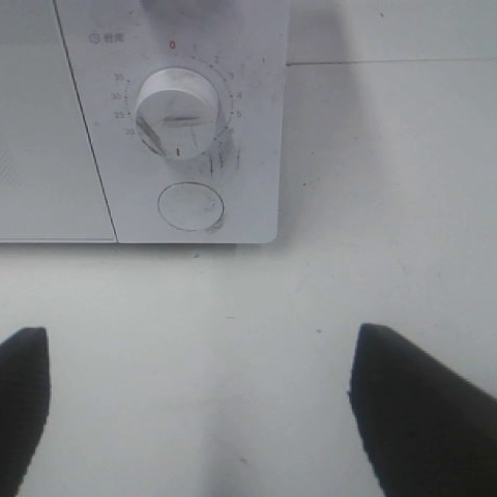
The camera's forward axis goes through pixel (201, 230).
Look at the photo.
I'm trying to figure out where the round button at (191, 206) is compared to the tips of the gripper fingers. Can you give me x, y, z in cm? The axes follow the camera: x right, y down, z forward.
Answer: -0.6, -4.3, 15.7
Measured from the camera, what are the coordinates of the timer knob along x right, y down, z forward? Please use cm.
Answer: -1.0, -4.9, 21.8
